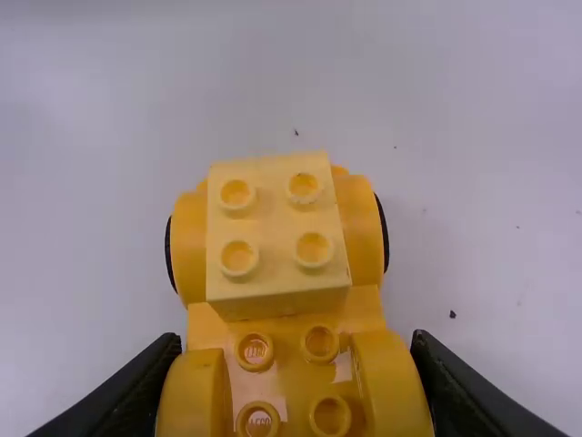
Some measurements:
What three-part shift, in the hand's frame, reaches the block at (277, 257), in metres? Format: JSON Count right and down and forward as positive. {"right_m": -0.004, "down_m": -0.033, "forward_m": -0.005}
